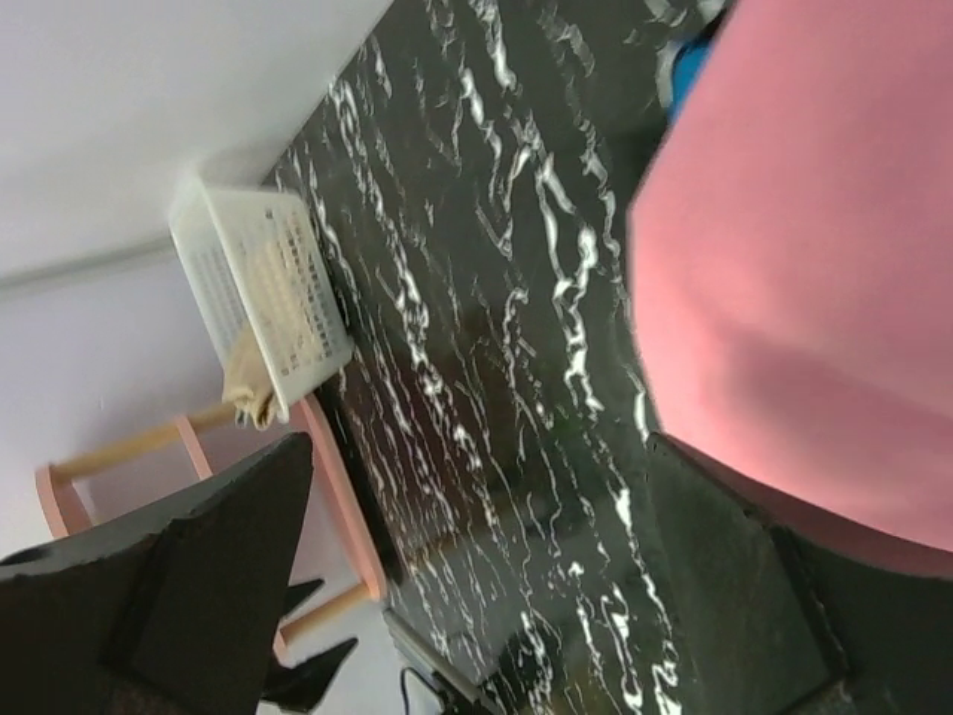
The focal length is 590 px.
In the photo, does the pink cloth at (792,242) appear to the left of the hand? Nope
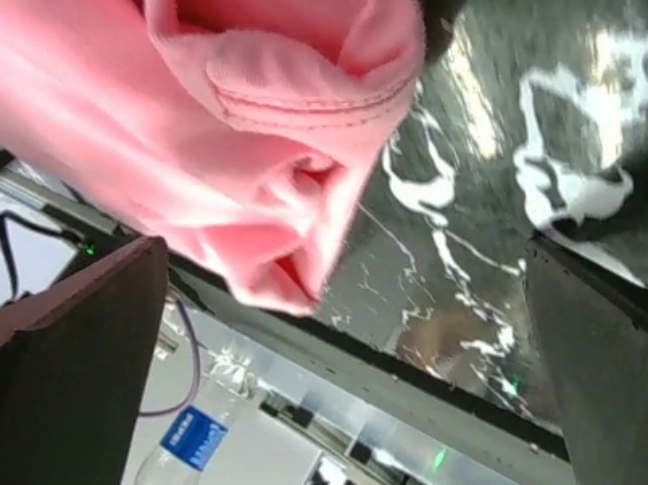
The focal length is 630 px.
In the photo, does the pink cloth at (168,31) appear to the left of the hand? Yep
